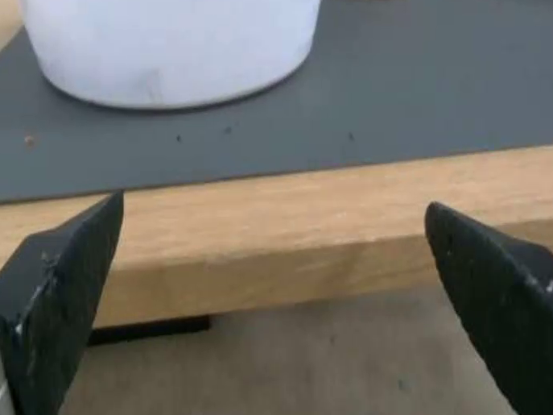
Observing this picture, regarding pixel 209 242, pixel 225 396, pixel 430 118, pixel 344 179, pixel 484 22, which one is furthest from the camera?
pixel 225 396

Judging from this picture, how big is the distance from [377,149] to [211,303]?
4.00 inches

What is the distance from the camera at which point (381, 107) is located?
23.0cm

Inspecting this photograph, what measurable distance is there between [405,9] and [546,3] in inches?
5.26

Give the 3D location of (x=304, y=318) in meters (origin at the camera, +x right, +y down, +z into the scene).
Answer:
(0.080, 0.242, 1.148)

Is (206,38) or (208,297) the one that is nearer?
(208,297)

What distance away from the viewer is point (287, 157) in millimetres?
191

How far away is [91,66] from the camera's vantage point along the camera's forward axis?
0.664 feet

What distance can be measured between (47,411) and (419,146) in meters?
0.182

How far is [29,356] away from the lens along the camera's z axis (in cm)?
7.3

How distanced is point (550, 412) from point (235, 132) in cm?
15.6

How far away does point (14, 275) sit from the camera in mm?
81

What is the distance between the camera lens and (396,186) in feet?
0.591

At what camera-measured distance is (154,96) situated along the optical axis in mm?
209

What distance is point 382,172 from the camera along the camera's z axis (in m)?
0.188

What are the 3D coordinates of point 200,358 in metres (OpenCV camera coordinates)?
(-0.207, 0.305, 1.039)

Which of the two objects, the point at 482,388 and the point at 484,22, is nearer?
the point at 484,22

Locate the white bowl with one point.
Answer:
(162, 5)
